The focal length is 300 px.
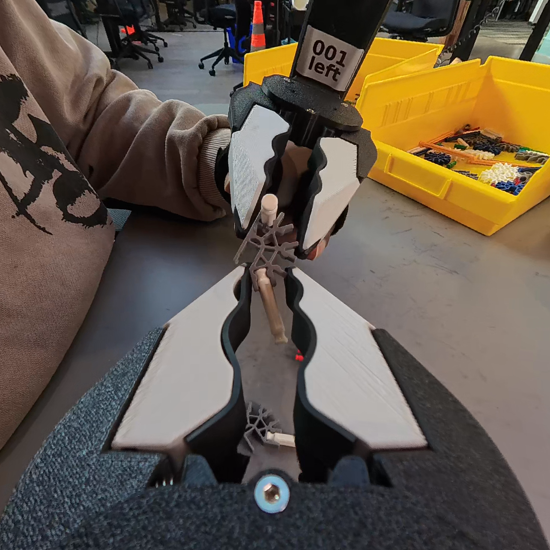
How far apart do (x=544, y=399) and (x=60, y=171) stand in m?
0.401

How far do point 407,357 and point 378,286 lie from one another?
20.0 cm

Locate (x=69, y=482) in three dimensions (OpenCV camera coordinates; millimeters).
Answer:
(-39, 39, 53)

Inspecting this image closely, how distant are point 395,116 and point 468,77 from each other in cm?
15.8

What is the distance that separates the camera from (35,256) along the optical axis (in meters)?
0.214

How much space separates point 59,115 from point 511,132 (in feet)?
2.006

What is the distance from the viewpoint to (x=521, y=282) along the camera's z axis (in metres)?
0.282

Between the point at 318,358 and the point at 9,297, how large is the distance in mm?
210

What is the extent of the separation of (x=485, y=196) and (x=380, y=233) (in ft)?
0.326

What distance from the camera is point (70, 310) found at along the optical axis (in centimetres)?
22.5

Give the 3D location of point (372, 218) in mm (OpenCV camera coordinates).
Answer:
(113, -63, 359)

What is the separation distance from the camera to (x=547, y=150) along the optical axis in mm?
472

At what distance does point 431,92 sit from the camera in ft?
1.467

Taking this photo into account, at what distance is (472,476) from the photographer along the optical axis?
0.055 meters

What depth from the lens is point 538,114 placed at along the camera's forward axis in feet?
1.534

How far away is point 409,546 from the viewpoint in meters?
0.043

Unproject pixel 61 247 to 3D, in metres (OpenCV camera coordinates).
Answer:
(-0.167, -0.020, 0.237)

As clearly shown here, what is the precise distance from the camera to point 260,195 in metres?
0.140
